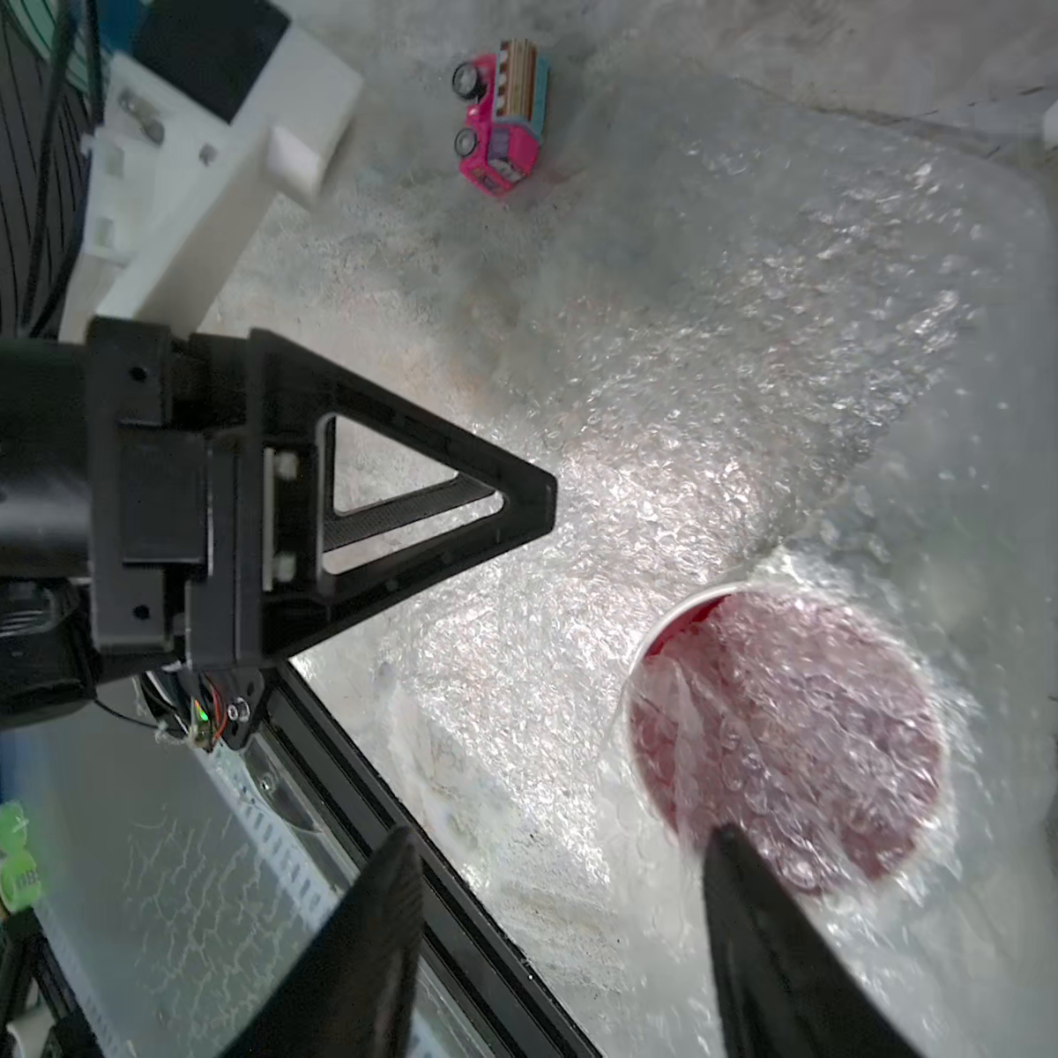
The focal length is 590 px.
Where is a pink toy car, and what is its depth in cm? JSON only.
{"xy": [500, 124], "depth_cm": 25.5}
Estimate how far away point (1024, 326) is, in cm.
18.8
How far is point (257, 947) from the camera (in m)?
0.422
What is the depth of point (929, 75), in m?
0.197
